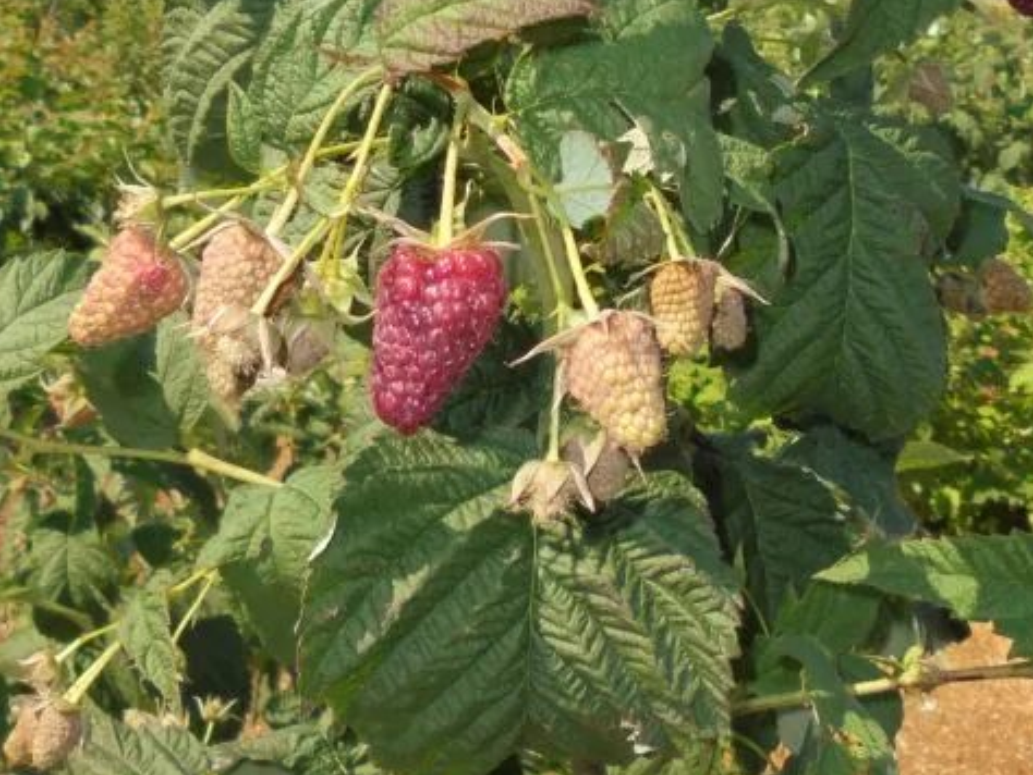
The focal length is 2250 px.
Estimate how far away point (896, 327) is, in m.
0.47
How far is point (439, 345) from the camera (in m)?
0.38
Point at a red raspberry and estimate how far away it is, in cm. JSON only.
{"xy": [430, 327], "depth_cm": 37.5}
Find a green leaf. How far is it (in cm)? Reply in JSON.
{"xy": [513, 617], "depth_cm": 41.2}
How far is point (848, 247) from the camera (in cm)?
47.8
